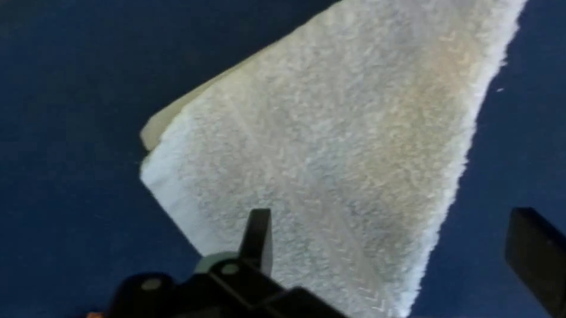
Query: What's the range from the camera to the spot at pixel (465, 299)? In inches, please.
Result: Looks like 9.1 in.
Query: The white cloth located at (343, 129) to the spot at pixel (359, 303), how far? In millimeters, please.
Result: Somewhere around 99 mm.
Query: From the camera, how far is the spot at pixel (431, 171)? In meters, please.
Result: 0.215 m, roughly.
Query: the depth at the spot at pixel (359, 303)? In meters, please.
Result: Its depth is about 0.240 m.
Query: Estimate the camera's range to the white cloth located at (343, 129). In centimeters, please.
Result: Estimated at 21.6 cm.
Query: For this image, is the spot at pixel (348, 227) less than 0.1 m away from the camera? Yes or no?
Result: no
